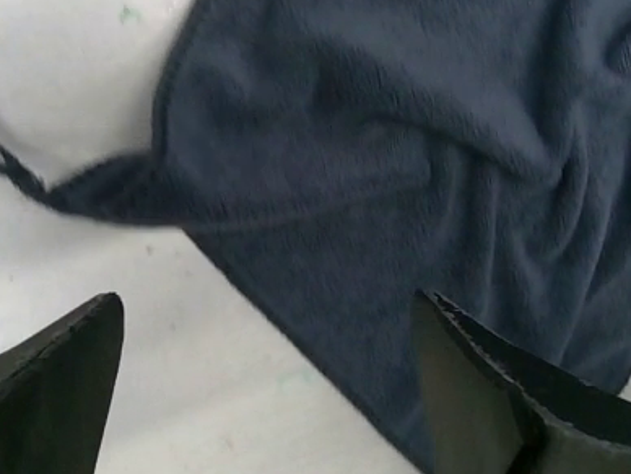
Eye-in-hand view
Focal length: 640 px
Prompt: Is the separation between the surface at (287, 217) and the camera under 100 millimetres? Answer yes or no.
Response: no

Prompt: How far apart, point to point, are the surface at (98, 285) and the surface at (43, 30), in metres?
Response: 0.084 metres

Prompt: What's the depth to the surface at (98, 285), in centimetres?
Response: 21.4 centimetres

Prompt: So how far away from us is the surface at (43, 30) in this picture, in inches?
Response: 7.2 inches

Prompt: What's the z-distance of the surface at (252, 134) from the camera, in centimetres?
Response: 20.9 centimetres

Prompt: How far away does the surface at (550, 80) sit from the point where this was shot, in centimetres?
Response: 24.5 centimetres

